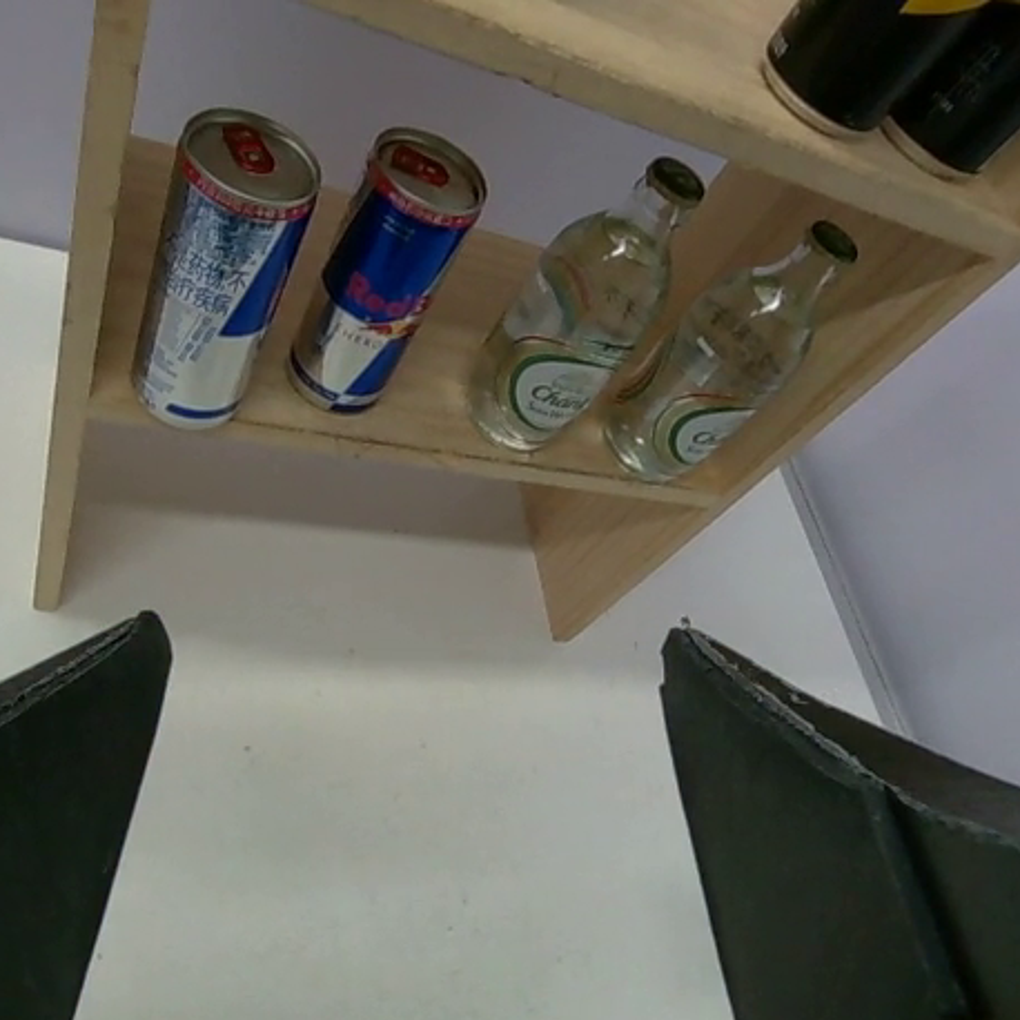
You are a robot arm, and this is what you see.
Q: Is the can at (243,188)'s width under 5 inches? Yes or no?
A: Yes.
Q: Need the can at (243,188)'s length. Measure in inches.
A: Roughly 5.4 inches.
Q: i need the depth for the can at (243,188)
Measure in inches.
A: Roughly 12.0 inches.
